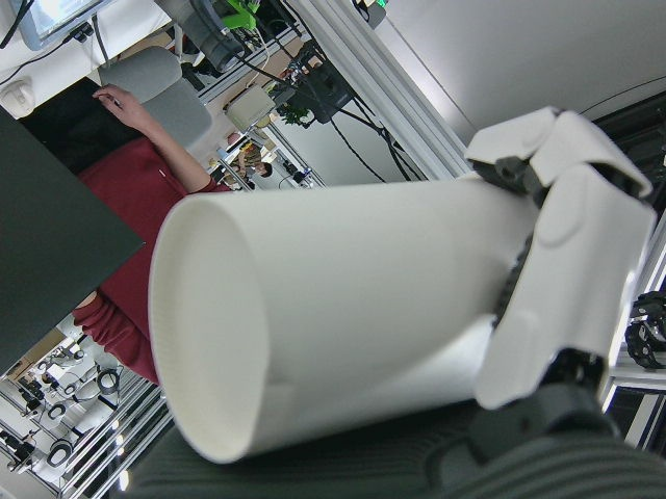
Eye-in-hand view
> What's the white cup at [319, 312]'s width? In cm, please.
roughly 5.1 cm
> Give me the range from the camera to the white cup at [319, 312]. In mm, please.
Somewhere near 88 mm.
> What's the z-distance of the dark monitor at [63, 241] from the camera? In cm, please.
It's roughly 56.3 cm from the lens.
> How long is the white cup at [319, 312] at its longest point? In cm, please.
It comes to about 7.8 cm.
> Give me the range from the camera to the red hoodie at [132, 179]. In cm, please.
119.6 cm or so.
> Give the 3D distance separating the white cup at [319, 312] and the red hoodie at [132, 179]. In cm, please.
Best guess: 123.0 cm.
